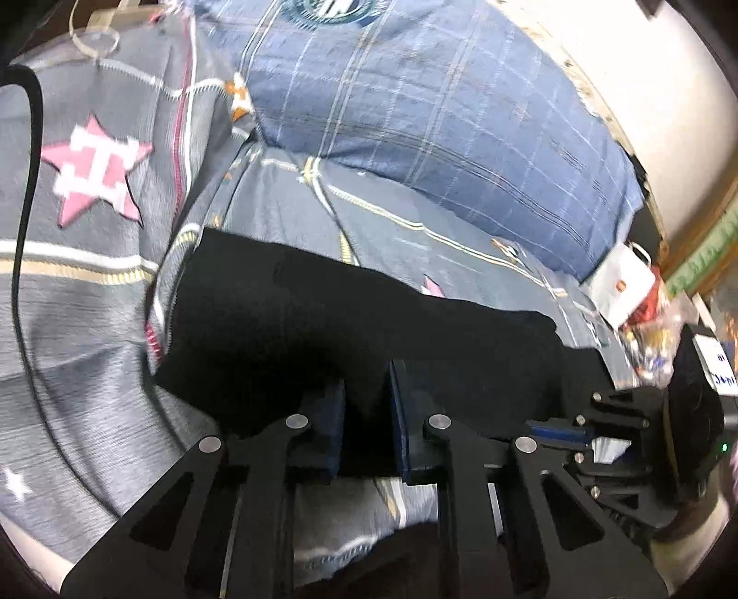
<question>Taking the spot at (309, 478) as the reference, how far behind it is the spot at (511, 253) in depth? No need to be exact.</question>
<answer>Approximately 17 inches</answer>
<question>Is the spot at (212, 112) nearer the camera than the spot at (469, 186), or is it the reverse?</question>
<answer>The spot at (212, 112)</answer>
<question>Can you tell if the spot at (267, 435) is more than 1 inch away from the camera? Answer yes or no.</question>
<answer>Yes</answer>
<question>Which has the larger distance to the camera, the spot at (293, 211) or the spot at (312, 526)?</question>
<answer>The spot at (293, 211)</answer>
